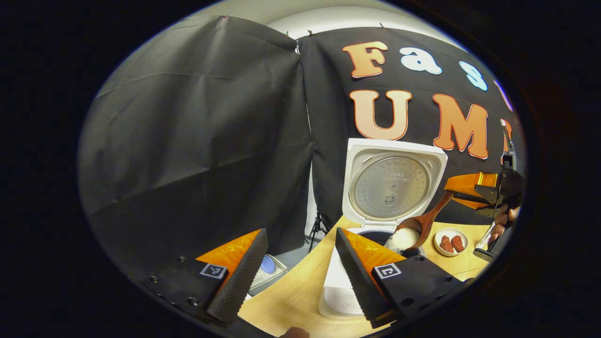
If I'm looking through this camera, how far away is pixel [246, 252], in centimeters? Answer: roughly 9 cm
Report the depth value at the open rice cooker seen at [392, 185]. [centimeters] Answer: roughly 30 cm
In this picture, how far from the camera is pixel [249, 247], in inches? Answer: roughly 4 in
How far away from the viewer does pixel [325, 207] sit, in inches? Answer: roughly 42 in
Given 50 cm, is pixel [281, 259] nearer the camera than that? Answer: no
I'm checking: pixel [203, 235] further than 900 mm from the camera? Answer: no
